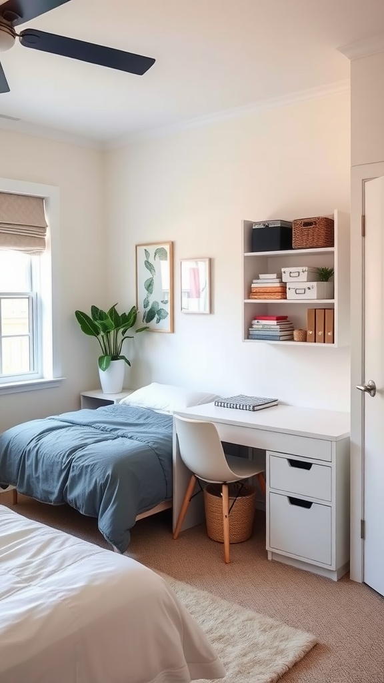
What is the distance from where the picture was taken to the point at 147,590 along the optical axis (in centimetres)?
177

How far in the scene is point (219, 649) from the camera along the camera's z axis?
7.93ft

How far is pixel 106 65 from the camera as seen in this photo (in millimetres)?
2521

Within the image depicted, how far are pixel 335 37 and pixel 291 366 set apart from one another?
191cm

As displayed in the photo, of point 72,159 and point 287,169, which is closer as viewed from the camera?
point 287,169

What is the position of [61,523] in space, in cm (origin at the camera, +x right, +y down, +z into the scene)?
(-83, 115, 380)

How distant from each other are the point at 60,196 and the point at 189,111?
49.9 inches

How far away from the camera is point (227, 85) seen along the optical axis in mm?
3615

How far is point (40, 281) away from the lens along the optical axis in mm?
4758

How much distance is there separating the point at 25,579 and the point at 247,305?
2410 mm

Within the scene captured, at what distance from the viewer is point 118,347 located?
16.4 ft

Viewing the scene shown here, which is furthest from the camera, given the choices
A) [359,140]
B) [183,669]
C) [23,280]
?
[23,280]

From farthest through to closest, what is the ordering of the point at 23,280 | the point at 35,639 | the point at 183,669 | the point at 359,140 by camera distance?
1. the point at 23,280
2. the point at 359,140
3. the point at 183,669
4. the point at 35,639

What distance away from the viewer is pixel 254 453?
4070mm

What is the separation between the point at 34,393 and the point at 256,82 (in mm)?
2730

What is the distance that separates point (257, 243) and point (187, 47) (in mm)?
1173

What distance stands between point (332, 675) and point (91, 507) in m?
1.50

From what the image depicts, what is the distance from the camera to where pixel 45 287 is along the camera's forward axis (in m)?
4.73

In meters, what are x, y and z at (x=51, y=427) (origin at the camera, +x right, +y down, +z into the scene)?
(-0.91, 0.55, 3.88)

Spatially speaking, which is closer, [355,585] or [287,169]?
[355,585]

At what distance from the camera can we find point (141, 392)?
4.45 metres

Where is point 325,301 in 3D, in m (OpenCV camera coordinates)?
(0.75, -0.23, 3.38)

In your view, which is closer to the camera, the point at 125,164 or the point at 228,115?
the point at 228,115
